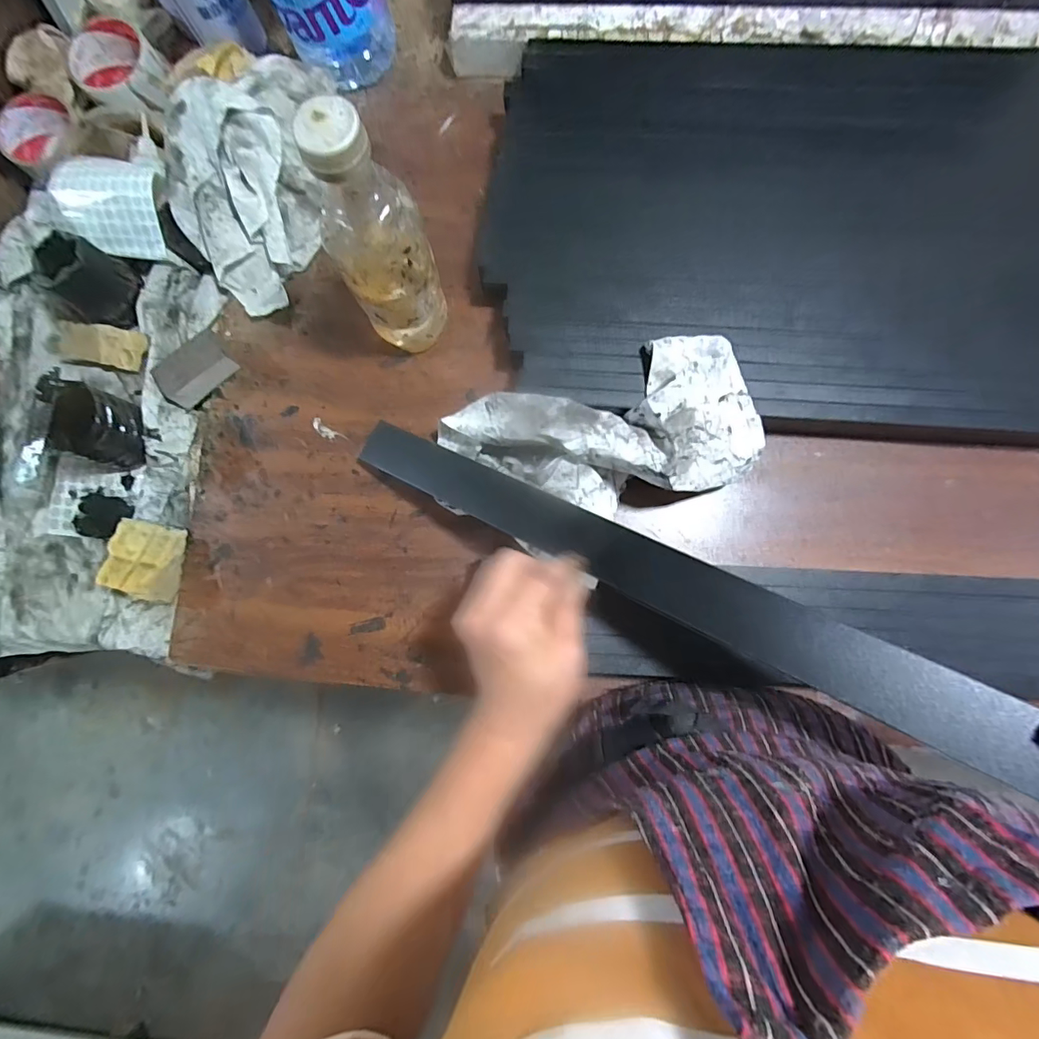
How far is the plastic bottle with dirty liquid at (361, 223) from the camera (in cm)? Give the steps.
Edge pixels: (300, 106), (437, 340)
Actual size ≈ 20.9 cm
Size in the image = sqrt((437 - 300)^2 + (340 - 106)^2) = 271 px
Focal length ≈ 490 px
Depth = focal length * actual size / size in the image = 490 * 20.9 / 271 = 37.8 cm
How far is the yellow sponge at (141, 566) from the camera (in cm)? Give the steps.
Edge pixels: (101, 563), (180, 581)
Actual size ≈ 7.6 cm
Size in the image = sqrt((180 - 101)^2 + (581 - 563)^2) = 81 px
Depth = focal length * actual size / size in the image = 490 * 7.6 / 81 = 46.0 cm
